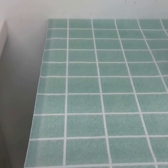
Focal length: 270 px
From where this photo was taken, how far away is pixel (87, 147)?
33.6 cm
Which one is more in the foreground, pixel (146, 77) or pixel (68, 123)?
Pixel (68, 123)
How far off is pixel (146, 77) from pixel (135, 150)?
16.2 cm
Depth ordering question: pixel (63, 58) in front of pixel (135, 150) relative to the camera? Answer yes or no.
No
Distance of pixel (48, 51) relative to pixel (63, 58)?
3.6 cm
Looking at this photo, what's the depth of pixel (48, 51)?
51.2 cm
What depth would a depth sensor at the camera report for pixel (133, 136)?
35.0 cm
